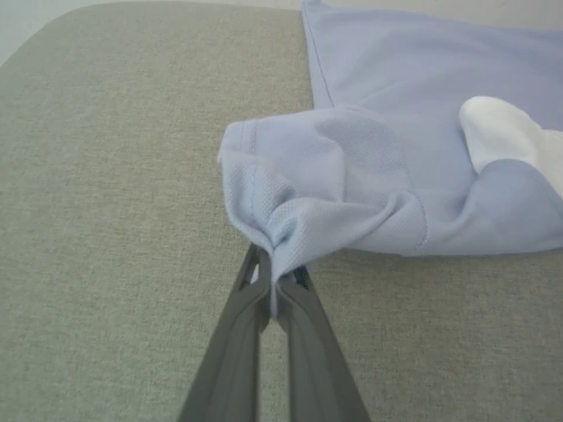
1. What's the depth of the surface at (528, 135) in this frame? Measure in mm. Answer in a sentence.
From the lens, the surface at (528, 135) is about 169 millimetres away.
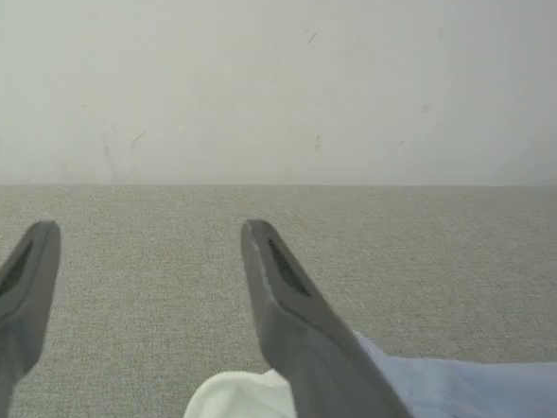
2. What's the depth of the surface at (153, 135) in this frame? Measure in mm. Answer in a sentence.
From the lens, the surface at (153, 135) is about 568 millimetres away.
